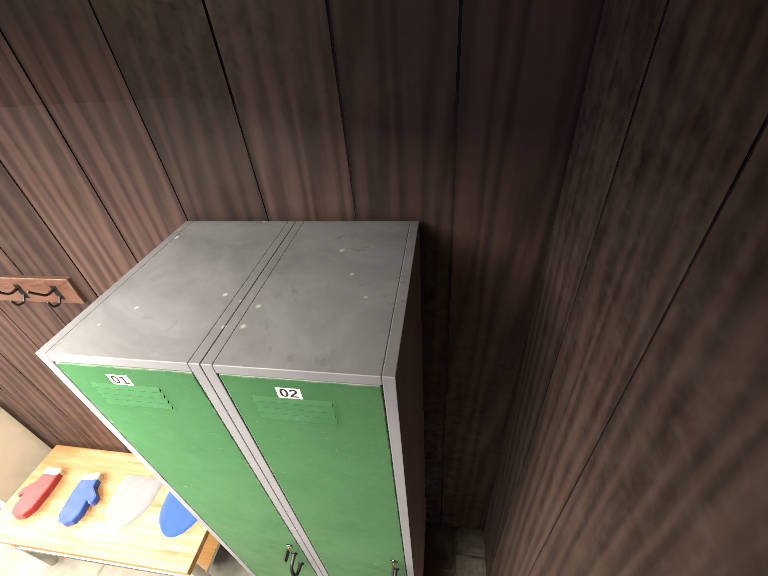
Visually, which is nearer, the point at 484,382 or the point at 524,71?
the point at 524,71

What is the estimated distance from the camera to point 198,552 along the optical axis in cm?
156.0

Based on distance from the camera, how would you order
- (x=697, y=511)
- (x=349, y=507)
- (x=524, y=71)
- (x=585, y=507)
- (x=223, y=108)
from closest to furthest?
(x=697, y=511)
(x=585, y=507)
(x=524, y=71)
(x=223, y=108)
(x=349, y=507)

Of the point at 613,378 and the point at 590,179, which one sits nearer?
the point at 613,378

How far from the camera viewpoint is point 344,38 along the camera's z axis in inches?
26.21

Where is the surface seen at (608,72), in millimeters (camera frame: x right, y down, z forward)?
(338, -325, 561)

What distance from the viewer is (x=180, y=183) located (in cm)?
90.0

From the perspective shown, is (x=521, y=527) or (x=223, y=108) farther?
(x=521, y=527)

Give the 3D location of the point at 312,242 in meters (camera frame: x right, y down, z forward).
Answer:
(-0.158, -0.100, 0.821)

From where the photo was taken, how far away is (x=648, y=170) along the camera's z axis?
441 mm

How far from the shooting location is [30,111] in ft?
2.756

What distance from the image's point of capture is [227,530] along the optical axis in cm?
105.5

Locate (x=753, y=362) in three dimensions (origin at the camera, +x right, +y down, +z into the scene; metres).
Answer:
(0.281, 0.057, 0.283)

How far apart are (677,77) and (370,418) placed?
57.3cm

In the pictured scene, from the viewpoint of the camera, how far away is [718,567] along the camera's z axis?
0.312 meters

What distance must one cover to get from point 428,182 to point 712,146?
1.720 feet

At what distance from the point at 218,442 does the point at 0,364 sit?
1.568m

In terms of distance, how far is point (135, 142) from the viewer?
85.1 centimetres

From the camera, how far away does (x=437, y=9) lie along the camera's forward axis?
0.621 metres

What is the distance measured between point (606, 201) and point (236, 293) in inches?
25.25

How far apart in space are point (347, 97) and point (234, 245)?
0.399 metres

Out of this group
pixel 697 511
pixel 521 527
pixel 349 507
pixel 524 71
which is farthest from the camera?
pixel 521 527

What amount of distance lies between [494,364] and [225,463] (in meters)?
0.770
